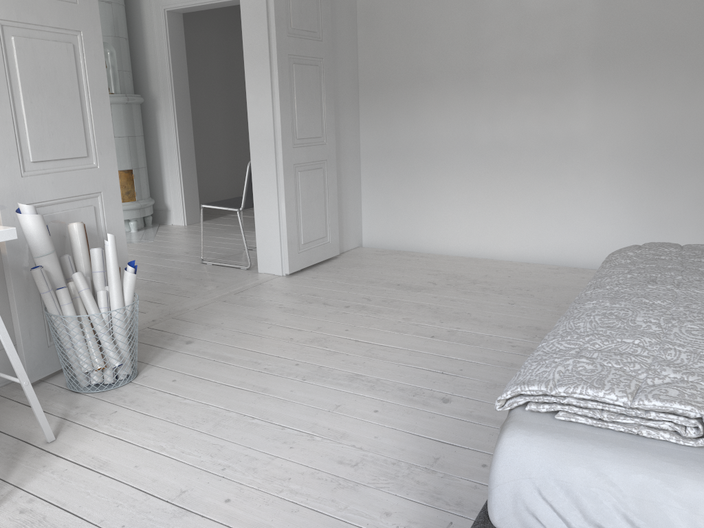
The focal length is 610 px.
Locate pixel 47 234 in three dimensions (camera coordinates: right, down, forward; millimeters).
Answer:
(-1232, -112, 2463)

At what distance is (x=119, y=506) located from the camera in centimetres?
178

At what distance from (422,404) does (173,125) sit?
4.80m

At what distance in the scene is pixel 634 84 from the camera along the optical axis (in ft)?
12.9

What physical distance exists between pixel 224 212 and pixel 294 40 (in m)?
3.55

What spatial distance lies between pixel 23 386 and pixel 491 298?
253 centimetres

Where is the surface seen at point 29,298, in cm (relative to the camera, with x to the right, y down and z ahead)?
(-135, 15, 255)

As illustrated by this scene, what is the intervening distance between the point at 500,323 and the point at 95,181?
2132 mm

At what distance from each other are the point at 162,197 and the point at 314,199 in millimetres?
2733

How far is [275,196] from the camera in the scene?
4.18 m

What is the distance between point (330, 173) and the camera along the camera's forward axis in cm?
458

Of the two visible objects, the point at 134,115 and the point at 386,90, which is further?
the point at 134,115

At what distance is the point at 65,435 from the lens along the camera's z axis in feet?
7.21

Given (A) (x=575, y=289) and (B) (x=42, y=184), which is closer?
(B) (x=42, y=184)

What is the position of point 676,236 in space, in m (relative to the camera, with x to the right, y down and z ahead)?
(2.12, -0.16, 3.98)

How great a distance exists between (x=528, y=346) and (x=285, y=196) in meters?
1.98

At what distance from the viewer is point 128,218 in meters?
6.05

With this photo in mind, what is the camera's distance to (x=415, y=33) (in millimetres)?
4591

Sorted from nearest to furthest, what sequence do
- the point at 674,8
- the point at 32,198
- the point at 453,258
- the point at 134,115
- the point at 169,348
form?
the point at 32,198, the point at 169,348, the point at 674,8, the point at 453,258, the point at 134,115

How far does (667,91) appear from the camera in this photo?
3.83m

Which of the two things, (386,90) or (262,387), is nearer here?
(262,387)

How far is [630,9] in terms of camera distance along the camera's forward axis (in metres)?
3.84

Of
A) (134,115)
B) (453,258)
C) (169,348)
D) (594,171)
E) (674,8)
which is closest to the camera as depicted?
(169,348)
